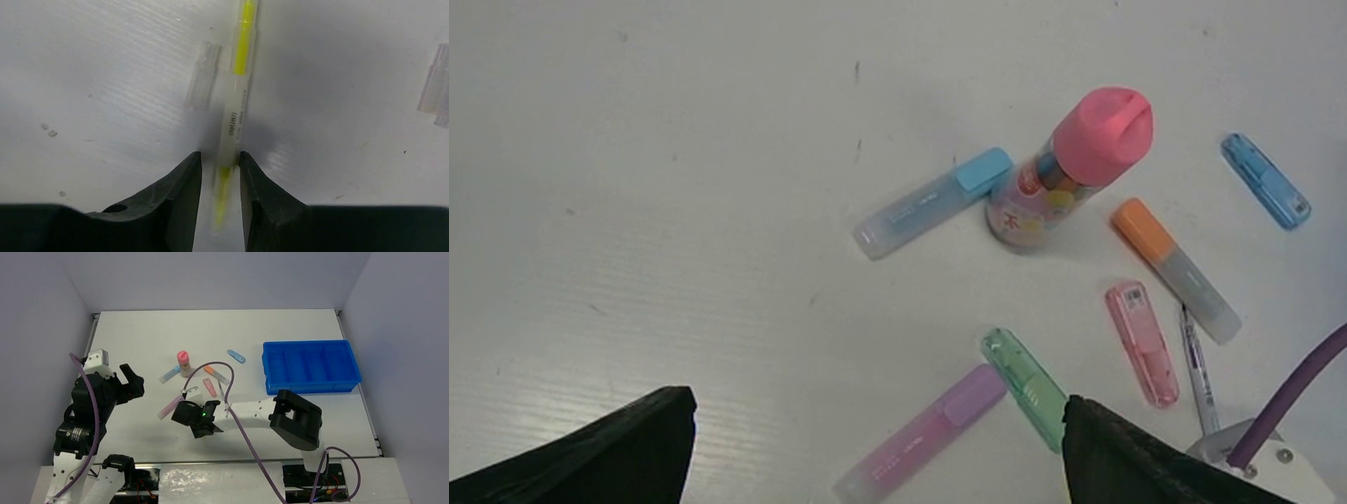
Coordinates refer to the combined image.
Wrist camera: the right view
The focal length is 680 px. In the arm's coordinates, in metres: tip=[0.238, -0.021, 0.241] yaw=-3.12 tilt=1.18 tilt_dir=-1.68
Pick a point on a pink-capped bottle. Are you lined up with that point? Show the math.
Pink-capped bottle: at (1066, 171)
Going straight down, the gripper lands at: (764, 477)
Offset right in the image ≈ 0.135 m
Offset up in the image ≈ 0.153 m
Image right, in the arm's axes = (cos(yaw), sin(yaw)) = (cos(-3.12), sin(-3.12)) = (-1.000, -0.022)
Image up, in the arm's axes = (-sin(yaw), cos(yaw)) = (0.022, -1.000)
Move = offset right · image right + offset up · image up = 0.135 · (-1.000, -0.022) + 0.153 · (0.022, -1.000) = (-0.132, -0.156) m
New position = tip + move = (0.238, -0.021) + (-0.132, -0.156) = (0.106, -0.177) m
Length of the move = √((-0.132)² + (-0.156)²) = 0.204 m
Lined up (within 0.02 m)? 0.204 ≥ 0.02, so no
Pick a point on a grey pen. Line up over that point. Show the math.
Grey pen: at (1197, 364)
Going straight down, the gripper lands at: (764, 477)
Offset right in the image ≈ 0.282 m
Offset up in the image ≈ 0.082 m
Image right, in the arm's axes = (cos(yaw), sin(yaw)) = (cos(-3.12), sin(-3.12)) = (-1.000, -0.022)
Image up, in the arm's axes = (-sin(yaw), cos(yaw)) = (0.022, -1.000)
Move = offset right · image right + offset up · image up = 0.282 · (-1.000, -0.022) + 0.082 · (0.022, -1.000) = (-0.280, -0.088) m
New position = tip + move = (0.238, -0.021) + (-0.280, -0.088) = (-0.042, -0.109) m
Length of the move = √((-0.280)² + (-0.088)²) = 0.294 m
Lined up already (within 0.02 m)? 0.294 ≥ 0.02, so no
